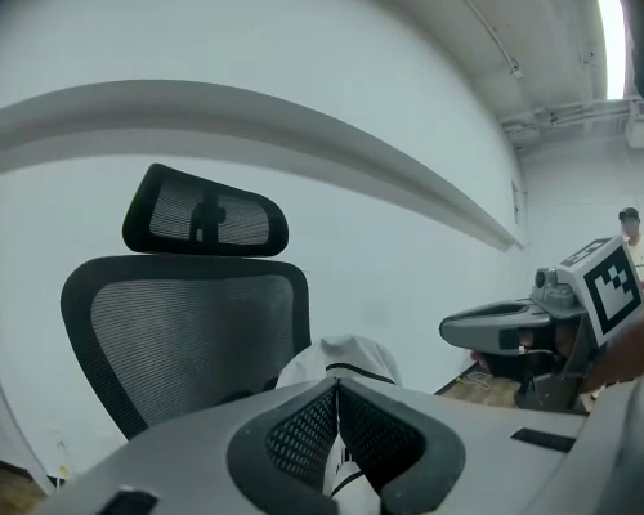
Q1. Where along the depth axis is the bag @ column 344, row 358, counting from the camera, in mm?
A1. 268

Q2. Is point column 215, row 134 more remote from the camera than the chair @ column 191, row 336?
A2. Yep

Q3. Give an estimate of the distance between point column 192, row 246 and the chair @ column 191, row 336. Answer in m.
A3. 0.163

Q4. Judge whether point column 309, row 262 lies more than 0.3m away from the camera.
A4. Yep

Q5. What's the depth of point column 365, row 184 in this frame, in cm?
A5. 77.3

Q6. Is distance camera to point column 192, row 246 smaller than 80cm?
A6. Yep

